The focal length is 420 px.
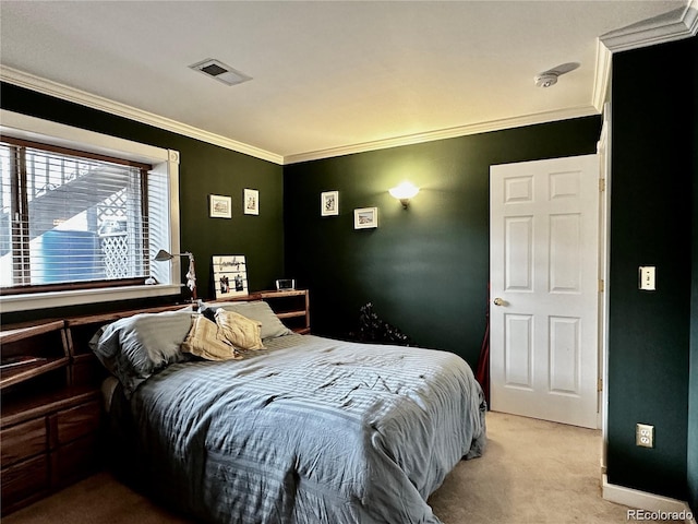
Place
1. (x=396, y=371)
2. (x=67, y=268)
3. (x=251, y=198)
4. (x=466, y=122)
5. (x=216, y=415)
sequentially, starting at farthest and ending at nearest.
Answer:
(x=251, y=198)
(x=466, y=122)
(x=67, y=268)
(x=396, y=371)
(x=216, y=415)

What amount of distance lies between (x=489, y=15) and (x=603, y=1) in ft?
1.58

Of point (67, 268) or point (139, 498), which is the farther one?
point (67, 268)

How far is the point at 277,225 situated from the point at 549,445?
3.27 metres

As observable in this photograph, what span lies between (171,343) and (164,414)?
20.6 inches

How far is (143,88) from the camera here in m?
2.75

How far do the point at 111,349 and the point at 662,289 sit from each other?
3.01m

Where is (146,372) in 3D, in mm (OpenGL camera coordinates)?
(-1156, -632, -2383)

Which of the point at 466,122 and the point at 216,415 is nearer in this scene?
the point at 216,415

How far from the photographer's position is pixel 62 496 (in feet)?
7.34

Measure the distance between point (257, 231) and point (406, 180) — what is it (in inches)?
63.7

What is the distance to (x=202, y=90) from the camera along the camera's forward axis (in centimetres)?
276

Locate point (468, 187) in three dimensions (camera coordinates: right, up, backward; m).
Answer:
(1.05, 0.66, -3.68)

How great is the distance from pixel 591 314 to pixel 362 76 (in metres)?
2.37

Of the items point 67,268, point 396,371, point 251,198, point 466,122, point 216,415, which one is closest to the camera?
point 216,415

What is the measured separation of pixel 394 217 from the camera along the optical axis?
160 inches

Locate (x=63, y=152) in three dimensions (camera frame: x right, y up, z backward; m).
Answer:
(-1.97, 0.76, -2.89)

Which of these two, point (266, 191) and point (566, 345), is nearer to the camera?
point (566, 345)

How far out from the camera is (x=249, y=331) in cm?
292

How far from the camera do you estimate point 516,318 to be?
3.38m

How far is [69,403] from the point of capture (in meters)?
2.35

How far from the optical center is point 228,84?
2670mm

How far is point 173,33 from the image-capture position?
6.72ft
